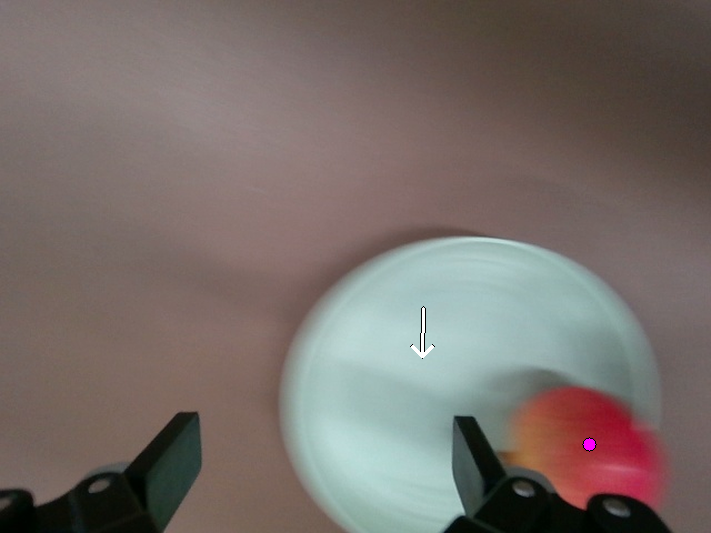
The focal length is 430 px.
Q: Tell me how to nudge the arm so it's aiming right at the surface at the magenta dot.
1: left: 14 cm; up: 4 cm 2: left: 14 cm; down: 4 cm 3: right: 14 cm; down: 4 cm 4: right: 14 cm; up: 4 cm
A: 3
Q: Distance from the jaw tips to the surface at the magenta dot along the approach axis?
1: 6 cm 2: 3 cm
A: 1
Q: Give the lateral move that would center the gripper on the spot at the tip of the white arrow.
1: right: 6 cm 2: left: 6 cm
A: 1
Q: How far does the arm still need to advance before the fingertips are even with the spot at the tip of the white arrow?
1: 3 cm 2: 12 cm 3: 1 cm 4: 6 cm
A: 2
